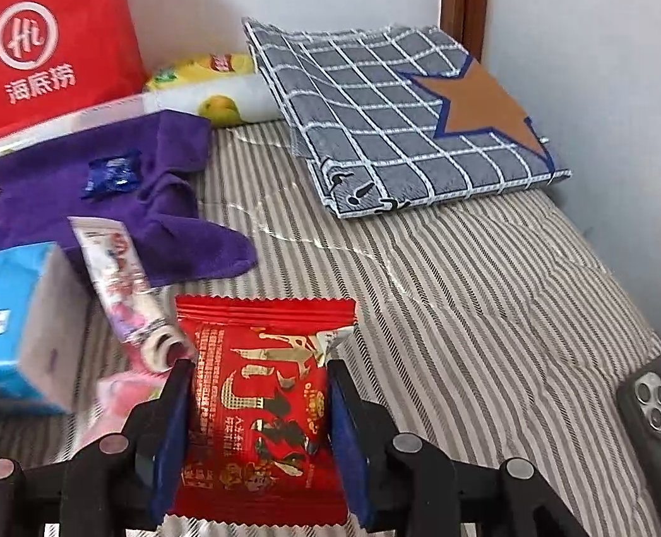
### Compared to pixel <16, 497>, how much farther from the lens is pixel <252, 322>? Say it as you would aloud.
seven centimetres

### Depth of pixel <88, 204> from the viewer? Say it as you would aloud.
twenty-eight centimetres

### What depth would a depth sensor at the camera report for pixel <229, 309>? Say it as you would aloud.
twelve centimetres

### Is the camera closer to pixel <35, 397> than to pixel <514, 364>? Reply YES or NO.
YES

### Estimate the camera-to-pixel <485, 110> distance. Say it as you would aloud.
thirty-six centimetres

